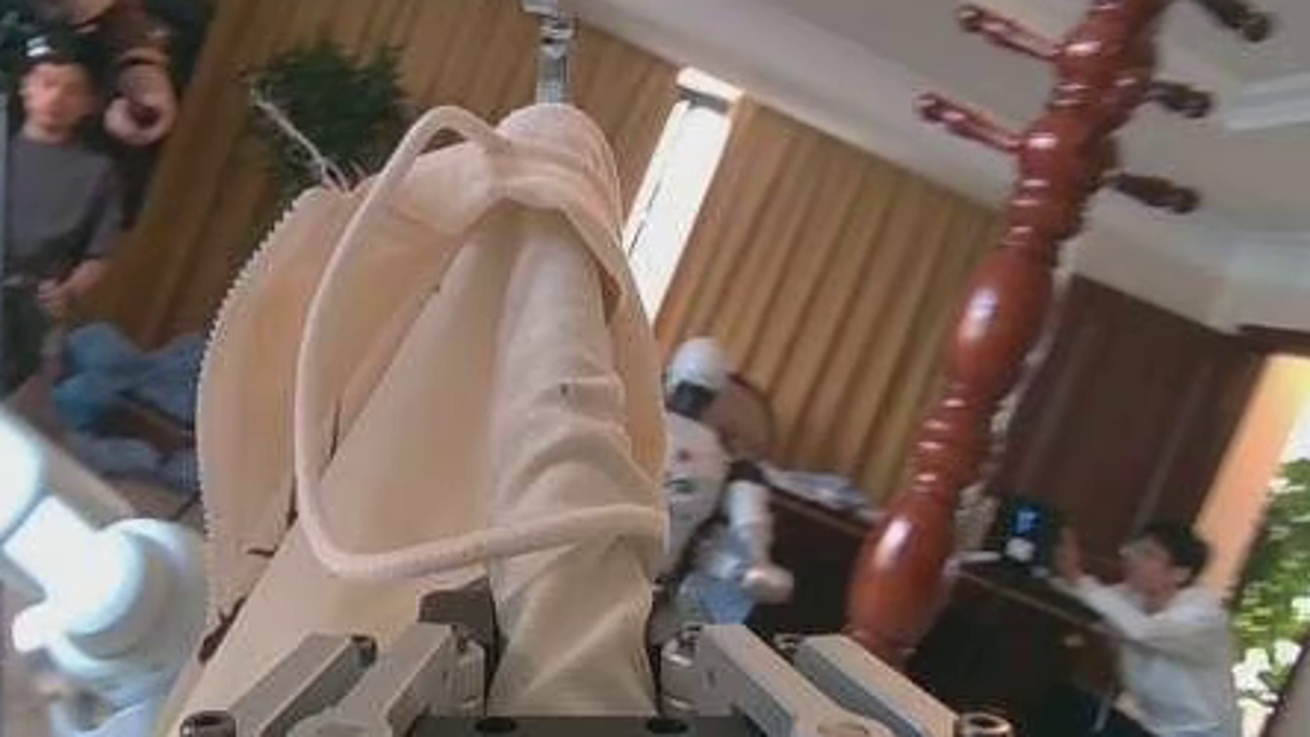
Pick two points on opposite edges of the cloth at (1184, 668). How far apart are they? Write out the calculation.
True span: about 36.4 cm
Opposite edges: (1125, 699), (1232, 644)
Apparent span = sqrt((1232 - 1125)^2 + (699 - 644)^2) = 120 px
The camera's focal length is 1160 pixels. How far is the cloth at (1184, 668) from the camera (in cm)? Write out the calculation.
Depth = focal length * true span / apparent span = 1160 * 36.4 / 120 = 351.9 cm
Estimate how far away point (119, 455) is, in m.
3.820
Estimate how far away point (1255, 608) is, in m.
4.510
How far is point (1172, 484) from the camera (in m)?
4.885
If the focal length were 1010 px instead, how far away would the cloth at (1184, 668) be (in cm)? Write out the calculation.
Depth = focal length * true span / apparent span = 1010 * 36.4 / 120 = 306.4 cm
